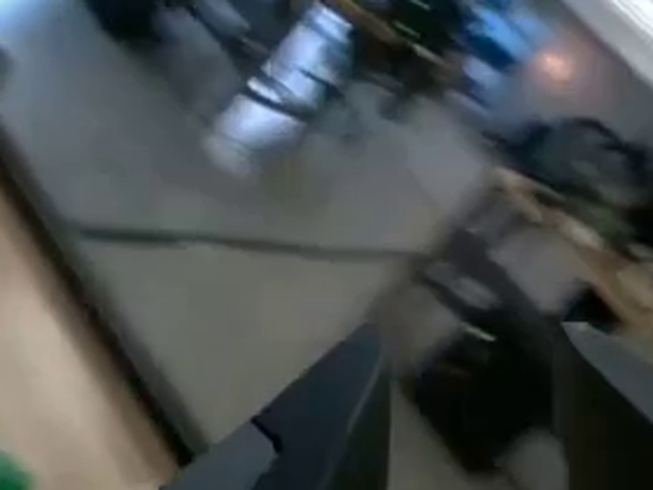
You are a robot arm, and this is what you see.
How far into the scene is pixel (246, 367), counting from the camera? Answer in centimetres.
233
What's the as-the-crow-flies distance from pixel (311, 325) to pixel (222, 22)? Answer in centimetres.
167
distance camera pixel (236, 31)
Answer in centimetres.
364
